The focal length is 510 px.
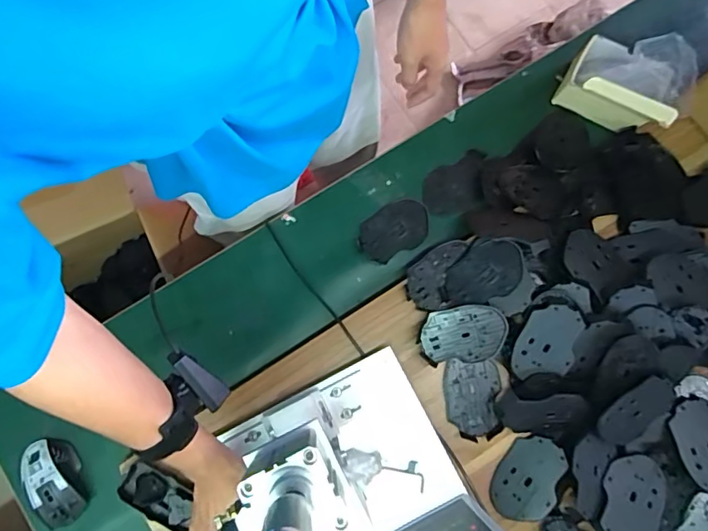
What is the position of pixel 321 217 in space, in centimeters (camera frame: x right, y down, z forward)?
(-4.9, -7.1, 75.8)

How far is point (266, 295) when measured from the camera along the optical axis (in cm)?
72.8

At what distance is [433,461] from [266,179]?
0.412 meters

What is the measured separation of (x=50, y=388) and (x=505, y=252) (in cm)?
56.5

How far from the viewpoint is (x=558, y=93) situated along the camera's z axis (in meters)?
0.795

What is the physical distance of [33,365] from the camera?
0.347 meters

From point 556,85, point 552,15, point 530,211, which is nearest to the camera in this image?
point 530,211

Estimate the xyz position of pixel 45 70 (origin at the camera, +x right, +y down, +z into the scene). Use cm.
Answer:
(-15.5, -9.7, 24.5)

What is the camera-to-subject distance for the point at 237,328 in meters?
0.718

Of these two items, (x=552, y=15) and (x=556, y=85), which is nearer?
(x=556, y=85)

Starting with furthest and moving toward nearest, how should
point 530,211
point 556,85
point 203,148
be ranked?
1. point 556,85
2. point 530,211
3. point 203,148

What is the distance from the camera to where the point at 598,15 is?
5.059 feet

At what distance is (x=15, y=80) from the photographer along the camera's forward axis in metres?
0.235

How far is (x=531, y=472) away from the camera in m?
0.678

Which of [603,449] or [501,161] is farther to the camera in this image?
[501,161]

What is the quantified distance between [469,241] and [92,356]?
515 mm

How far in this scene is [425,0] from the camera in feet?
1.811

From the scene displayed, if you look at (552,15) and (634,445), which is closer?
(634,445)

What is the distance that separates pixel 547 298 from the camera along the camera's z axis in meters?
0.692

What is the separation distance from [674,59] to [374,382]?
0.577 metres

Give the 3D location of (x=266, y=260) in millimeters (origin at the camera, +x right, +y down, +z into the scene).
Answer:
(-128, -7, 736)

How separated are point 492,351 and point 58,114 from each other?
58.9cm

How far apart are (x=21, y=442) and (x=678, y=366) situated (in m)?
0.889
